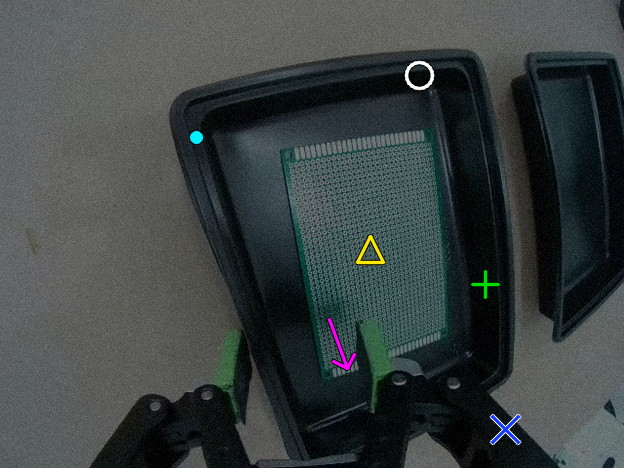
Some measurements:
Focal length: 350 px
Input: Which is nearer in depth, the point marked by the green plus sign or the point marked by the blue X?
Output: The point marked by the blue X
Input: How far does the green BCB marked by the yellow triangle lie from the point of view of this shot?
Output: 17.1cm
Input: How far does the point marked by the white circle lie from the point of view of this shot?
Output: 14.1cm
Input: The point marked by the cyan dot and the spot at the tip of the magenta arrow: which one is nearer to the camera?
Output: The point marked by the cyan dot
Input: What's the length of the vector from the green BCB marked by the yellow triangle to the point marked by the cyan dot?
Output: 9.9cm
